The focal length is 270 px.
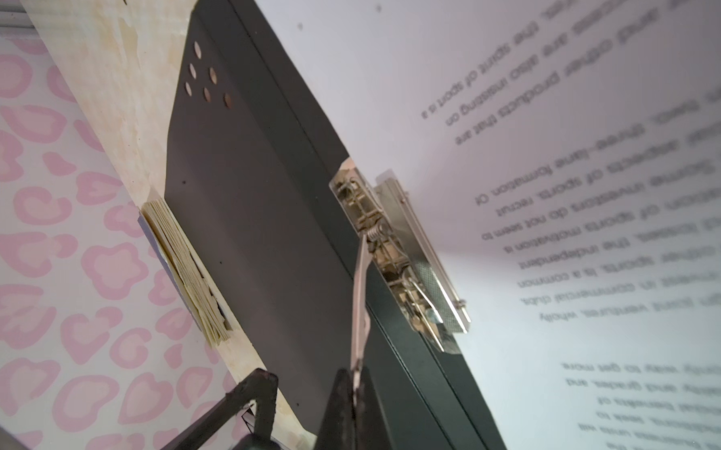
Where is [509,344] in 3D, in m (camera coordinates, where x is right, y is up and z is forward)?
(0.057, -0.043, 0.106)

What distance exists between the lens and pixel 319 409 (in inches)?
10.07

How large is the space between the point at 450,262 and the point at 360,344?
45mm

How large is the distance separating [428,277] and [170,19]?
20.9 centimetres

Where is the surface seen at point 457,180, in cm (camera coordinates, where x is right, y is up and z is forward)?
(3.3, 1.4, 9.3)

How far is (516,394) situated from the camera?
0.11 metres

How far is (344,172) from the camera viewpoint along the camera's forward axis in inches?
4.75

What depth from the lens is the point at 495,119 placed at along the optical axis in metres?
0.08

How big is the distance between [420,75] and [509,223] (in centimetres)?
5.3

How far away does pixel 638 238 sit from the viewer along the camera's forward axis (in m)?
0.07

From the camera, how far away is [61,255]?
398mm

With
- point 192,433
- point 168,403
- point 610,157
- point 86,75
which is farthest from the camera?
point 168,403

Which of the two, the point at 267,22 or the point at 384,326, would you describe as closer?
the point at 267,22

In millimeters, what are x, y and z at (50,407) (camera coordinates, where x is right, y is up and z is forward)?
(-444, -244, 367)

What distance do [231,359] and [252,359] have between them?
10.3 centimetres

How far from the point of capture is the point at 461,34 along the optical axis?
0.254 ft

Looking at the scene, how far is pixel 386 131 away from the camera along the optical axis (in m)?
0.10

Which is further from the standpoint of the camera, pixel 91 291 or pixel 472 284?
pixel 91 291

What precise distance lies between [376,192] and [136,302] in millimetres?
537

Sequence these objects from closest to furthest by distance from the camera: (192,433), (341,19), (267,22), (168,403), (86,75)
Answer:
(341,19) → (267,22) → (192,433) → (86,75) → (168,403)

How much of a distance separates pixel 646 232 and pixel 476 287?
0.05 m

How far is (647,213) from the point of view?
7.0 centimetres

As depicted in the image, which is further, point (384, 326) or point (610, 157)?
point (384, 326)
